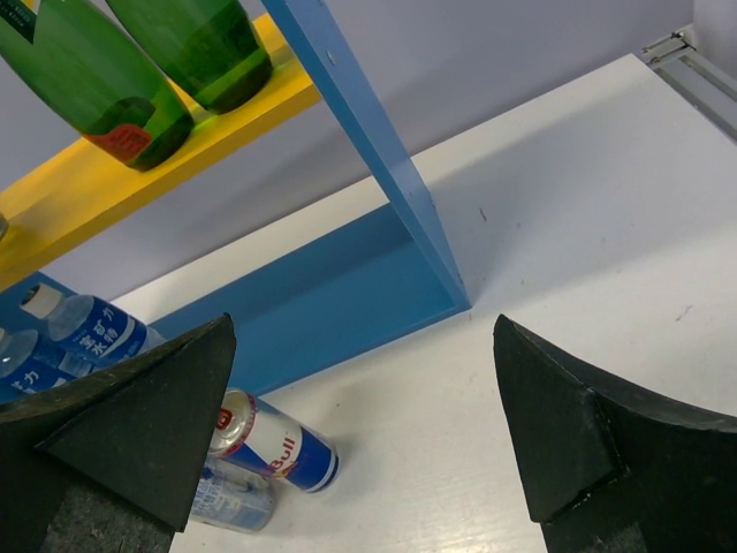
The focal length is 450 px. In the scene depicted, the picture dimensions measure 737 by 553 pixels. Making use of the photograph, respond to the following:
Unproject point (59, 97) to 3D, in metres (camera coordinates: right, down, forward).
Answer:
(-0.193, -0.107, 0.272)

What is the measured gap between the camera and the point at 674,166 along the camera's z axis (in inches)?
17.62

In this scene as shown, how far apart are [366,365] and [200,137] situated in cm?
27.8

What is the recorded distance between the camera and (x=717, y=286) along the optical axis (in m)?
0.36

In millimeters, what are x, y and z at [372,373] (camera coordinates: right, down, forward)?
(-5, 104, 471)

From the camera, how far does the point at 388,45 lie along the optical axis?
0.55 meters

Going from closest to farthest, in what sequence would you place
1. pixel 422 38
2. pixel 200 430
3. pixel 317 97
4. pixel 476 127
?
pixel 200 430
pixel 317 97
pixel 422 38
pixel 476 127

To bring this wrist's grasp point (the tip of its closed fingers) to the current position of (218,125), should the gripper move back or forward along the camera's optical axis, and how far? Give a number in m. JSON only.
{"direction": "forward", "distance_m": 0.160}

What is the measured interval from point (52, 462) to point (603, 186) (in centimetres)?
51.0

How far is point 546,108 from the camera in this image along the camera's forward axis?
58.3 centimetres

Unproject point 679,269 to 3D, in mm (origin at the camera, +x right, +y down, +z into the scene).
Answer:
(261, -4, 387)

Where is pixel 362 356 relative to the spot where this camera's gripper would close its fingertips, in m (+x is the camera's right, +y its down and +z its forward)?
(-0.011, 0.070, 0.340)

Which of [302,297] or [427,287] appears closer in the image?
[427,287]

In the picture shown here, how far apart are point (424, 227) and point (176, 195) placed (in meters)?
0.46

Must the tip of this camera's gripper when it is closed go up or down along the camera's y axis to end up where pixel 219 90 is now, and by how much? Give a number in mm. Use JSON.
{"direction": "up", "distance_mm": 140}

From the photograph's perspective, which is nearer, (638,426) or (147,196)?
(638,426)

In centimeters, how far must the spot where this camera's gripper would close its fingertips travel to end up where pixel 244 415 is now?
23.1

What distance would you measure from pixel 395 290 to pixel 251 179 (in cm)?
30.4

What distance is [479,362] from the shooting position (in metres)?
0.42

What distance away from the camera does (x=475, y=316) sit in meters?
0.45

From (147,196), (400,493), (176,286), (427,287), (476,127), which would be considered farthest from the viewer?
(176,286)

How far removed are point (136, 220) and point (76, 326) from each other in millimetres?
292

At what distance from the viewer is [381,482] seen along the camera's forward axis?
1.313ft

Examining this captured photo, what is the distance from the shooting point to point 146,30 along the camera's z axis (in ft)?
0.88

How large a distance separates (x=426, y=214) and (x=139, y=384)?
1.205 feet

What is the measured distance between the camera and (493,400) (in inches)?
15.62

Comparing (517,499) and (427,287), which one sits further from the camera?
(427,287)
